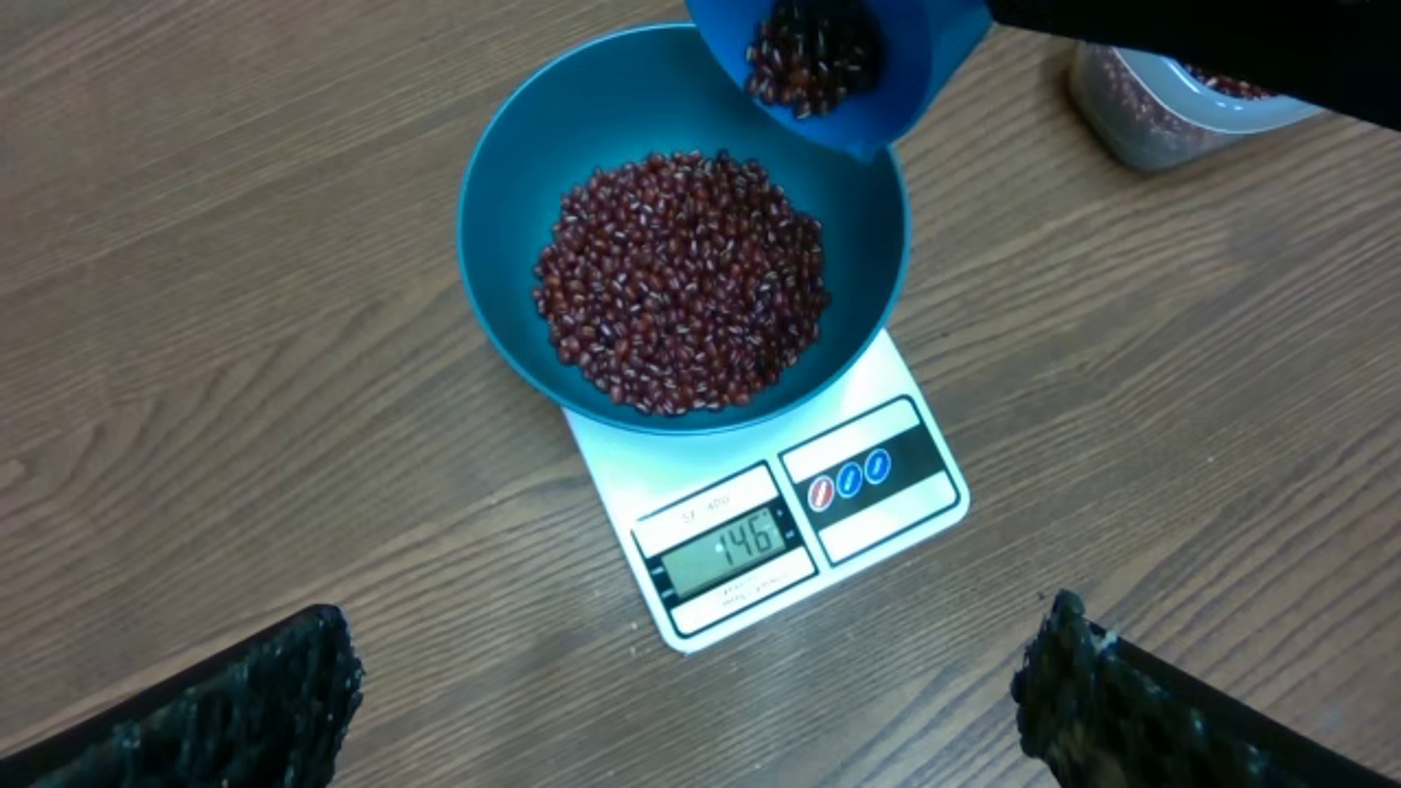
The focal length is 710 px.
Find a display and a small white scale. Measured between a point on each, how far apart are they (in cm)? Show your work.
Display: pixel (740, 543), depth ≈ 31.8 cm
Small white scale: pixel (767, 506), depth ≈ 32.0 cm
Offset across the image ≈ 2.0 cm
Depth offset = 32.0 - 31.8 = 0.2 cm
Total distance = sqrt(offset across the image^2 + depth offset^2) = sqrt(2.0^2 + 0.2^2) = 2.0 cm
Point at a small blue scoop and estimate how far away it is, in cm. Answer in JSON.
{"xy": [878, 117], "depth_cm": 19.2}
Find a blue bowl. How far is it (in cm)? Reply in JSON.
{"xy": [635, 97], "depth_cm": 30.9}
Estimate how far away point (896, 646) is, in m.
0.322
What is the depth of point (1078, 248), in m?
0.373
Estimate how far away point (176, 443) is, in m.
0.346
